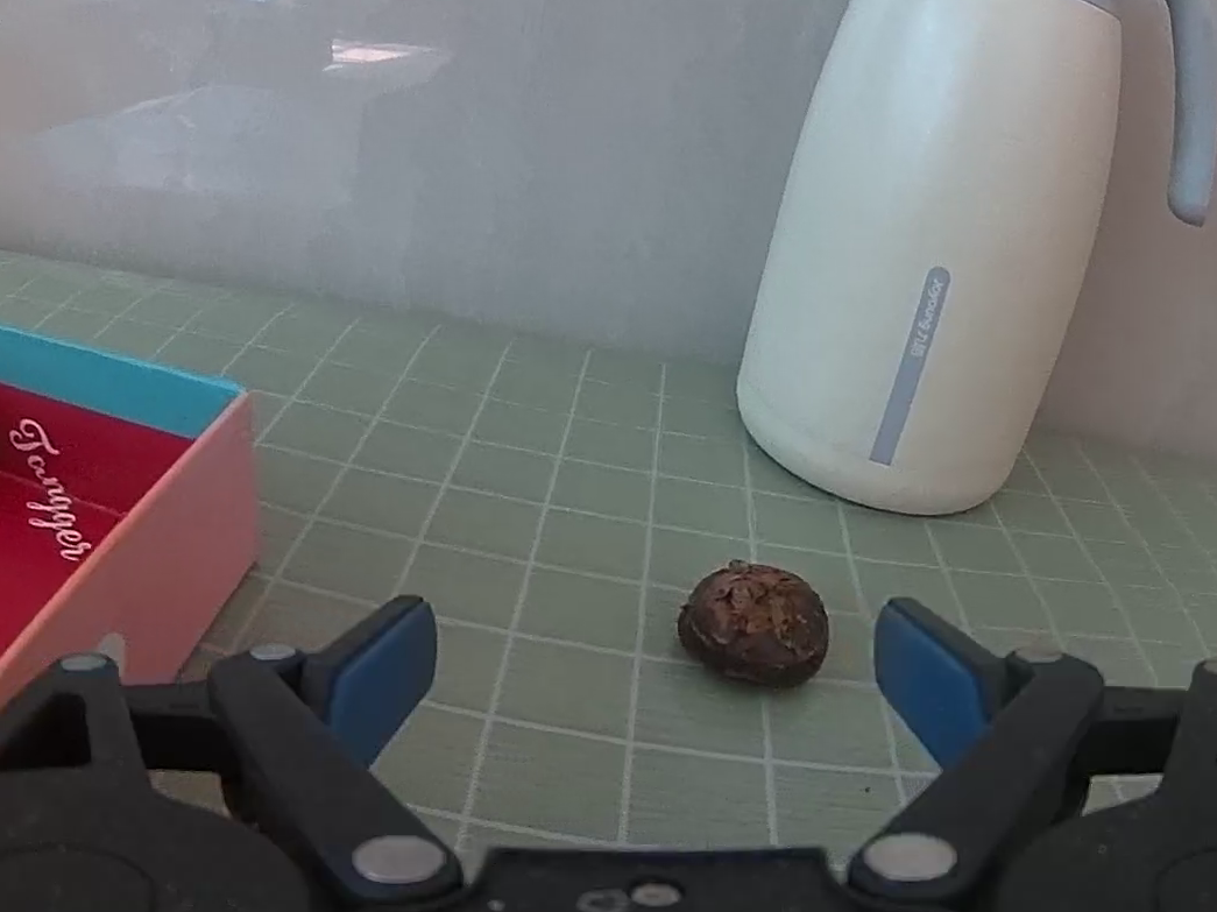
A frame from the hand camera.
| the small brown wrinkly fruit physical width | 4.1cm. |
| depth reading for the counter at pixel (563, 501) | 28.8cm. |
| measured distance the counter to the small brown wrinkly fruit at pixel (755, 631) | 9.5cm. |
